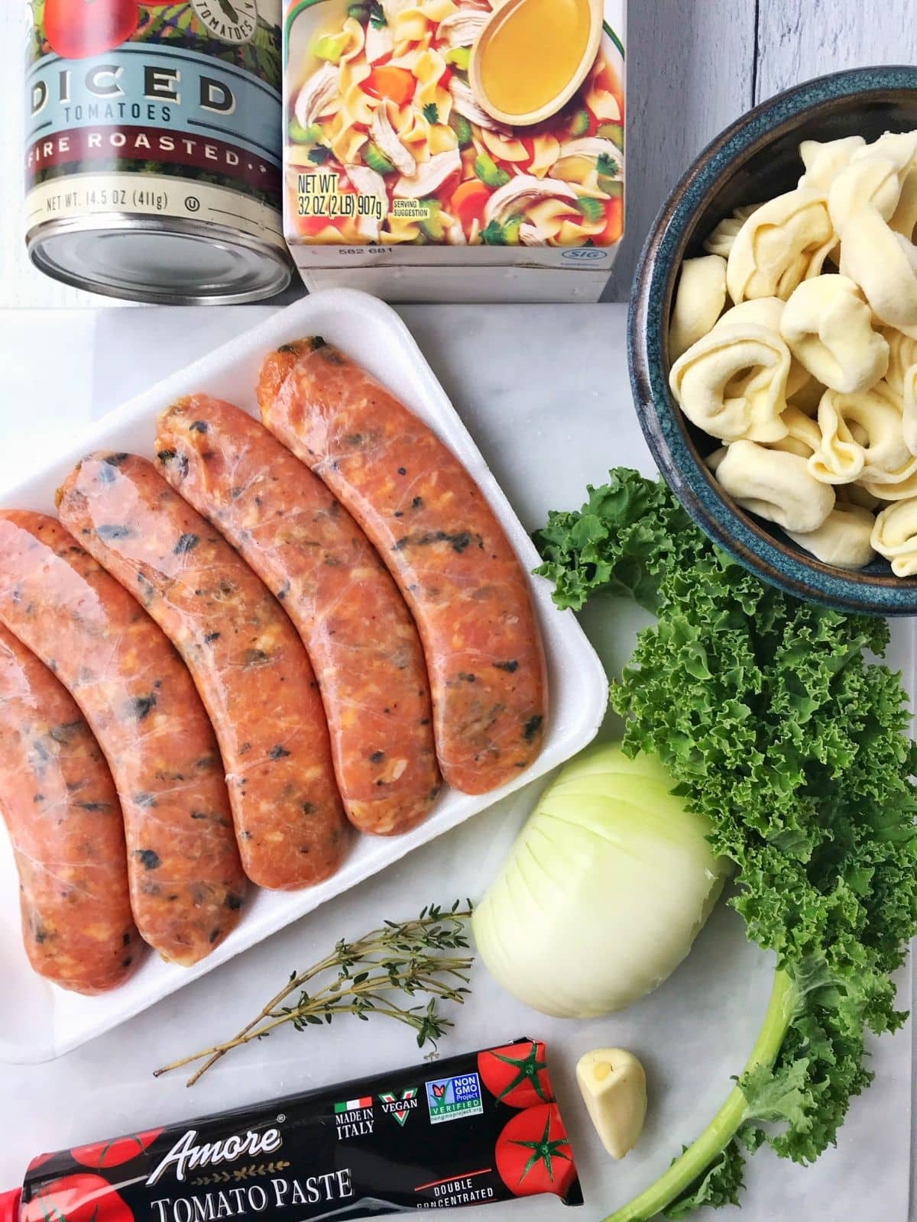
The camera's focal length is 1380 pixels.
### What is the depth value of the thyme sprig?
41.2 cm

### Estimate how far from the lens the raw sausage link located at (423, 555) is.
39.3 cm

### I'd like to know which is nearer the camera: the cheese tortellini located at (733, 383) or the metal can lid.
the cheese tortellini

### camera to the surface at (622, 455) distance pls
42.6 cm

### Give me the depth of the garlic clove.
41.0 cm

### If I'm looking through this camera, how far away is the surface at (361, 465)?
39.5 cm

### If you measured straight from the garlic clove located at (614, 1097) to the raw sausage link located at (423, 555) with a ruler, what would you get?
17.0 cm

